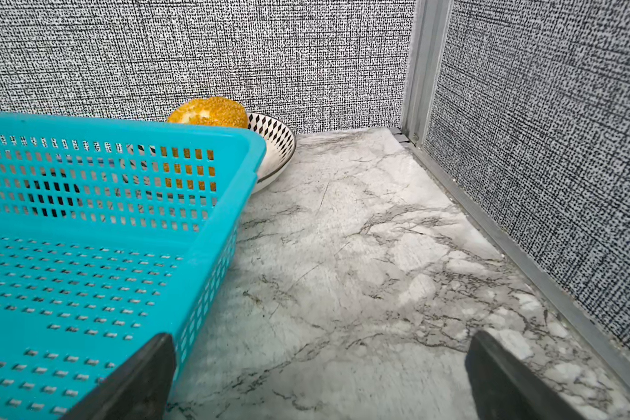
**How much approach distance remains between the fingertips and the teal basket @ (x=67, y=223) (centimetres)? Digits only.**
18.2

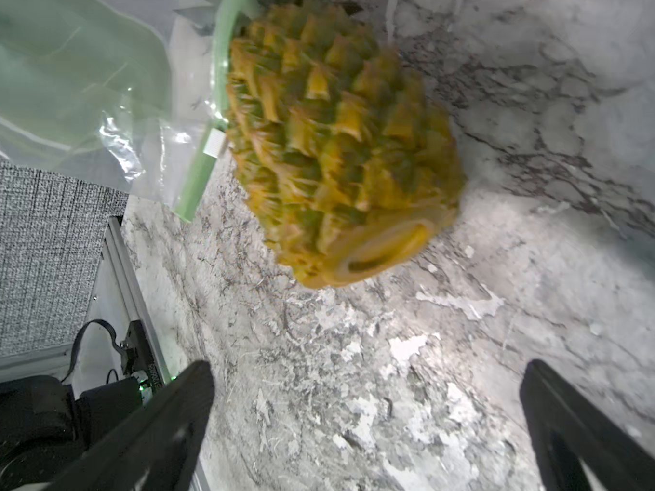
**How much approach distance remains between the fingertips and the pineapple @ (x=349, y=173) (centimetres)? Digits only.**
4.5

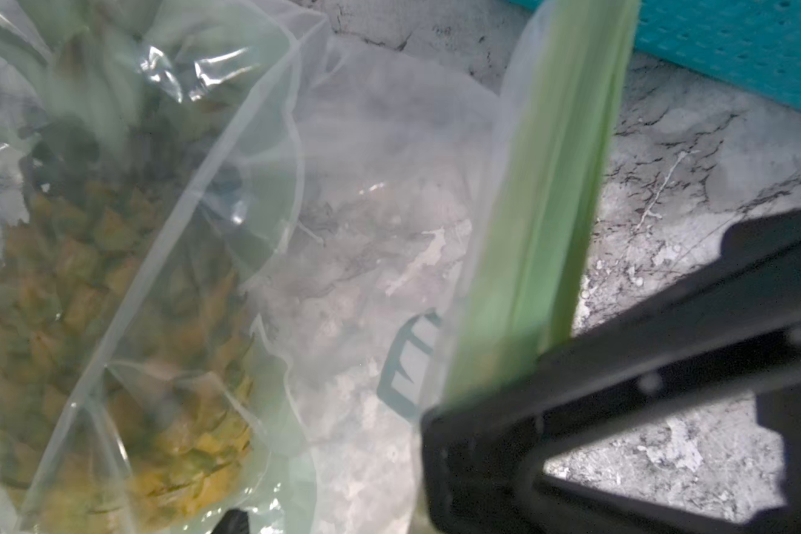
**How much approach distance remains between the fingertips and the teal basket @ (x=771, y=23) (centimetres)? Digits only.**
14.8

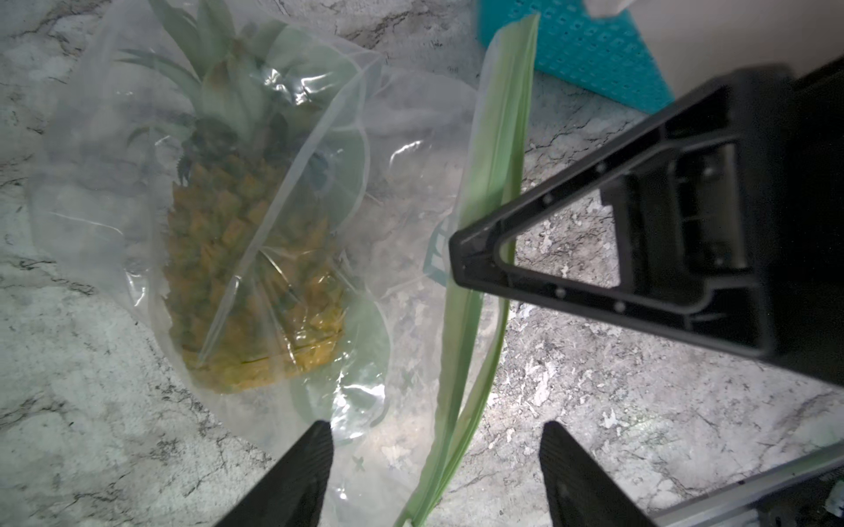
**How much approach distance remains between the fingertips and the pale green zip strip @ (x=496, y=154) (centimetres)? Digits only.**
3.4

